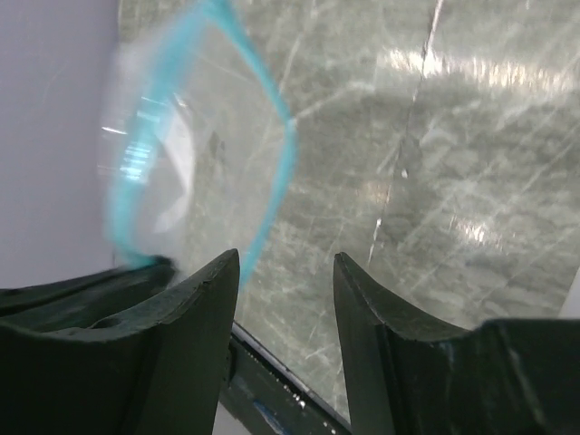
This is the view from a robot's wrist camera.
how far away is the spot at (402, 130) from the camera in this shot
Give it in millimetres. No need to be exact. Answer in JSON.

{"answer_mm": 260}

Along the viewing direction, how far away is the spot at (58, 87)? Give it in millimetres. No need to be exact. Answer in JSON.

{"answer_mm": 542}

does the camera sit more than 300 millimeters from the spot at (320, 393)
Answer in JSON.

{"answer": true}

Is distance camera to the spot at (269, 137) smaller than 200 millimeters? Answer in JSON.

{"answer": false}

